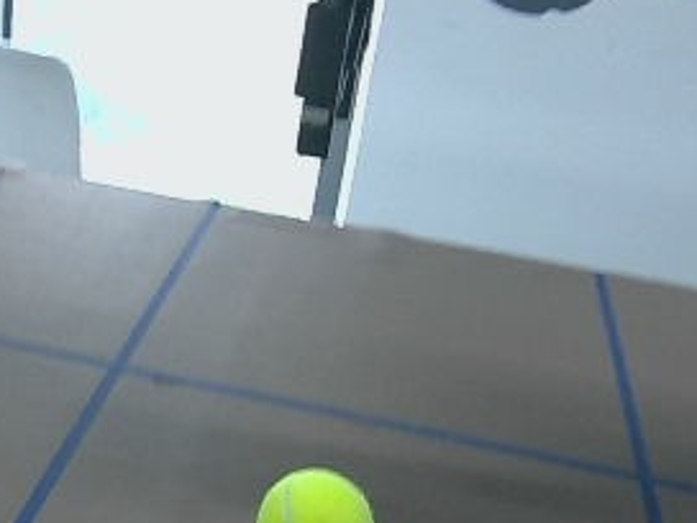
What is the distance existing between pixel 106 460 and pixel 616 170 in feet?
5.487

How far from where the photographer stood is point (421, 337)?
1192mm

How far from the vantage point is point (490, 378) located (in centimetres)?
113.2

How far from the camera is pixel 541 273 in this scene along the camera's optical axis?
55.24 inches

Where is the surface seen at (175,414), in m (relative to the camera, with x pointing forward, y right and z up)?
(1.002, -0.147, -0.130)

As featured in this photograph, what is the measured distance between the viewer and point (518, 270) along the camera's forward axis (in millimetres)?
1400

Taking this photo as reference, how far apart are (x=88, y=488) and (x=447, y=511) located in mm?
273

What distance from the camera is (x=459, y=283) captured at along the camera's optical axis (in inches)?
52.52

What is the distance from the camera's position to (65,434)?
0.927 m

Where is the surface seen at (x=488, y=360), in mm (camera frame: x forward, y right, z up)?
(1167, 132, -95)

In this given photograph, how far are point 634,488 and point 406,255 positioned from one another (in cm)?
44.9

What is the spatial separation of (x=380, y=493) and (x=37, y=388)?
1.006 ft

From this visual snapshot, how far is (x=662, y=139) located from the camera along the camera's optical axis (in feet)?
7.780

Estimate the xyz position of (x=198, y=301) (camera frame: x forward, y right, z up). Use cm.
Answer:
(118.6, -15.0, -4.0)

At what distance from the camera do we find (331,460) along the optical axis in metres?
0.969

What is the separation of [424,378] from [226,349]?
0.182 m

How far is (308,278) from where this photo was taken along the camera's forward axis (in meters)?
1.279

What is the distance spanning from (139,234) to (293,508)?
664mm
